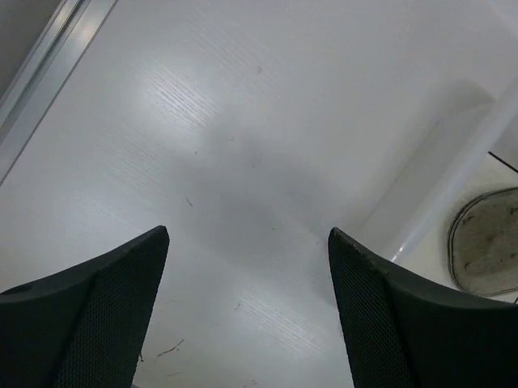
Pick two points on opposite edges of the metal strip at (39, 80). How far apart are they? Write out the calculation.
Real size ≈ 4.4 cm
Opposite edges: (20, 68), (58, 92)
Size in the image = √((58 − 20)² + (92 − 68)²) = 45 px
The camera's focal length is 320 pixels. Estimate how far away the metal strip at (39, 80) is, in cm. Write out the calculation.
Distance from the camera = focal length × real size ÷ size in the image = 320 × 4.4 ÷ 45 = 31.3 cm
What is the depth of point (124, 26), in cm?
32.8
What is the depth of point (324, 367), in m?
0.440
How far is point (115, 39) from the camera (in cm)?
32.9
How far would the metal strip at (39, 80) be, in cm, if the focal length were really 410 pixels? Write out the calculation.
Distance from the camera = focal length × real size ÷ size in the image = 410 × 4.4 ÷ 45 = 40.1 cm
